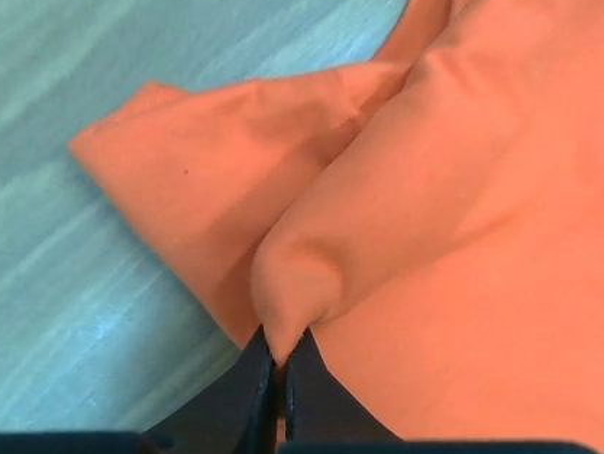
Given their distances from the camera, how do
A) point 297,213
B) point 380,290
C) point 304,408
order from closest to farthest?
point 304,408 → point 297,213 → point 380,290

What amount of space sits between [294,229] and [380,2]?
107 millimetres

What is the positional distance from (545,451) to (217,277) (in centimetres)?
15.2

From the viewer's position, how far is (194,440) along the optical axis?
73 millimetres

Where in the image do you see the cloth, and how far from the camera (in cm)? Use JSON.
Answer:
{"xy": [449, 197], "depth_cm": 17.4}

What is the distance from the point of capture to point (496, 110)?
181 mm

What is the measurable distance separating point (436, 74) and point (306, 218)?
6.1 centimetres

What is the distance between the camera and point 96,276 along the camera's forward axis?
7.21 inches

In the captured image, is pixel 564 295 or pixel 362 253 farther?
pixel 564 295

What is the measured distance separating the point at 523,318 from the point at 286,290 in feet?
0.30

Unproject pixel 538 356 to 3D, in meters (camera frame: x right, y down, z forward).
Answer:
(0.080, 0.044, 0.189)

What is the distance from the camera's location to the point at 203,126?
0.18 m

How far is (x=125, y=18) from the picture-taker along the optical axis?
0.638 feet

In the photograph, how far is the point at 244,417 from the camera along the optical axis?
83 millimetres

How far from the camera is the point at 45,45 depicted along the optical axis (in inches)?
7.40

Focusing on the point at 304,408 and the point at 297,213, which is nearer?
the point at 304,408

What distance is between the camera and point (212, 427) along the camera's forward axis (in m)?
0.08

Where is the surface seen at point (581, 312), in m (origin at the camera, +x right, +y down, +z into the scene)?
(0.097, 0.030, 0.194)
